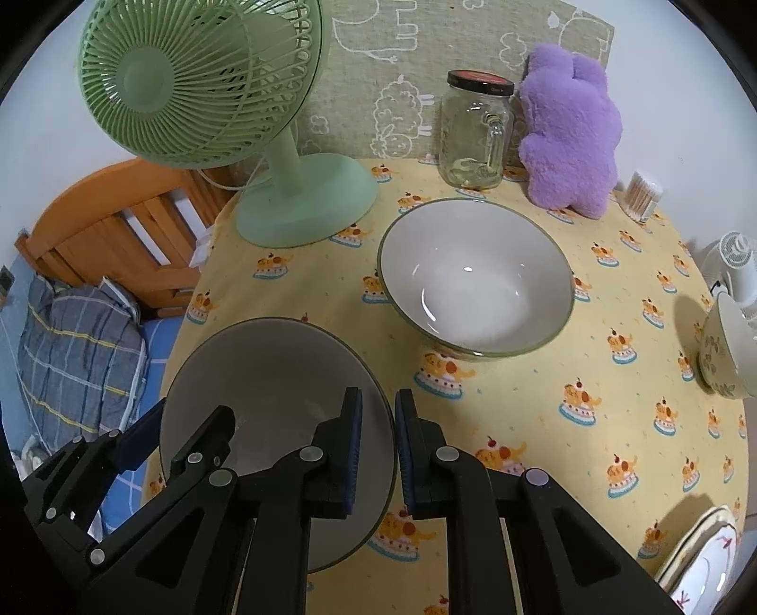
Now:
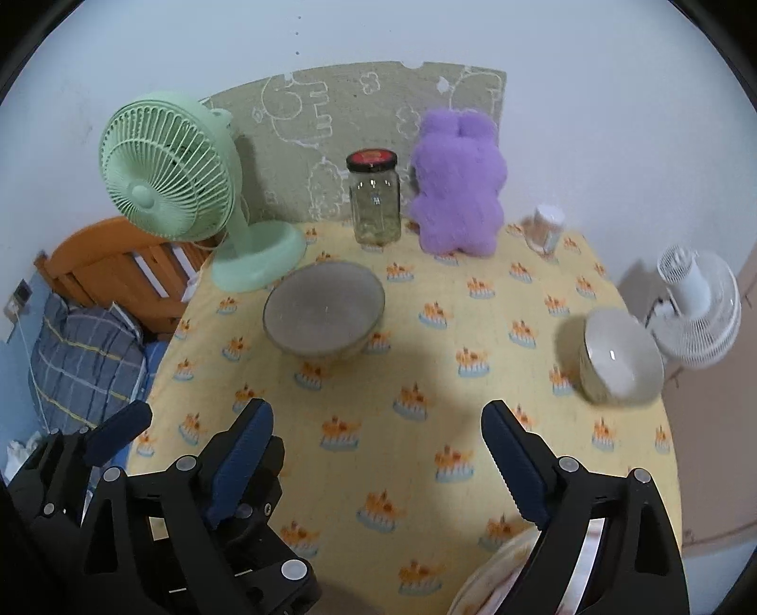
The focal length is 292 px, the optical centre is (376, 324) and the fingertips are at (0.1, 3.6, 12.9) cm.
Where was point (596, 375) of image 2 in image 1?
[733, 366]
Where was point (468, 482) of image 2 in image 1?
[634, 492]
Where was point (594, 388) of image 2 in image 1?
[725, 379]
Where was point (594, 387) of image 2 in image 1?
[722, 377]
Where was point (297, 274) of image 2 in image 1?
[411, 212]
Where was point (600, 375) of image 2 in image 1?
[736, 366]
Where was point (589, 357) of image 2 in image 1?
[728, 347]
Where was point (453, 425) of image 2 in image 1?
[619, 427]
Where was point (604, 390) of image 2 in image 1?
[736, 382]
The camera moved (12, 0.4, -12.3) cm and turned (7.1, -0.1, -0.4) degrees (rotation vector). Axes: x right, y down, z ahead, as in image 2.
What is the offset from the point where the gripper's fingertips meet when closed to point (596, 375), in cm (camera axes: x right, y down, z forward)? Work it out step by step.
Match in image 1: (733, 366)
Lens distortion: too large to triangulate
Depth by eye ≈ 21.8 cm
Right of the camera ≈ 21.1 cm
Down from the camera ≈ 4.9 cm
From the fingertips = (right, down, depth) - fingertips = (21.1, 4.9, 21.8) - (0.1, 3.6, 12.9) = (21.0, 1.3, 8.9) cm
If I closed now, would that point be between the fingertips? no
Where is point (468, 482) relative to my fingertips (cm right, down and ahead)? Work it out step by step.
Match in image 1: (634, 492)
Lens distortion: too large to triangulate
Depth by eye ≈ 23.8 cm
Right of the camera ≈ 8.8 cm
Down from the camera ≈ 15.0 cm
From the fingertips = (right, down, depth) - fingertips = (8.8, 15.0, 23.8) - (0.1, 3.6, 12.9) = (8.7, 11.4, 10.9) cm
If I closed now, would that point be between the fingertips? no
